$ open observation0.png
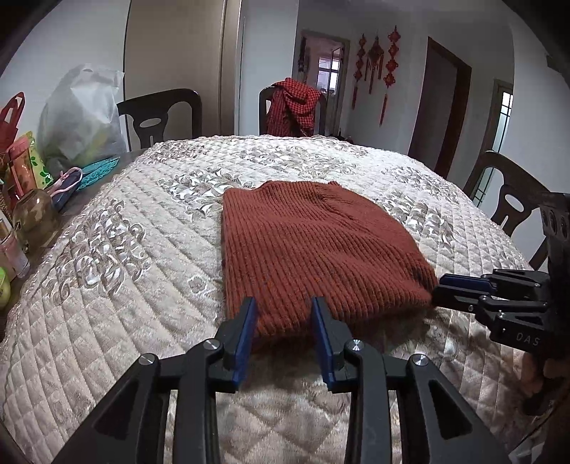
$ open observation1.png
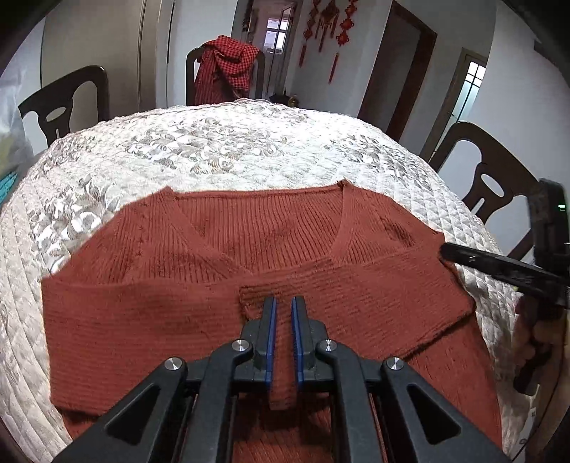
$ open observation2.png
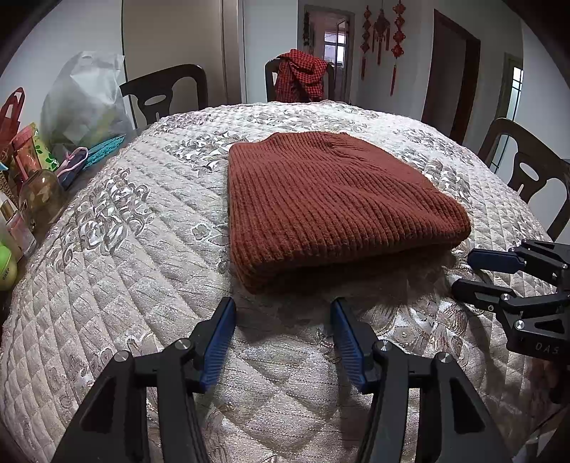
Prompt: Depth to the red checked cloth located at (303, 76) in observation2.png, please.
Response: 92.4cm

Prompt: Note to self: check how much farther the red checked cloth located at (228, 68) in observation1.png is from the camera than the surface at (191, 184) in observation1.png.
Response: 53.7cm

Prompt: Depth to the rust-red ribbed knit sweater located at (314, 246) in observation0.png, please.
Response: 16.8cm

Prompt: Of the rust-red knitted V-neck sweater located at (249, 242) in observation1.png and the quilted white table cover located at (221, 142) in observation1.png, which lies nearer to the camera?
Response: The rust-red knitted V-neck sweater

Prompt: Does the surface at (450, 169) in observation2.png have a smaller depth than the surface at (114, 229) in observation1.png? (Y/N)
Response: N

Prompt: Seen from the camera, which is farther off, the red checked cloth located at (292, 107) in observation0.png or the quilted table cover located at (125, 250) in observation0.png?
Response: The red checked cloth

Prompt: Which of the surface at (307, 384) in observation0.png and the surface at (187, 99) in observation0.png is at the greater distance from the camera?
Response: The surface at (187, 99) in observation0.png

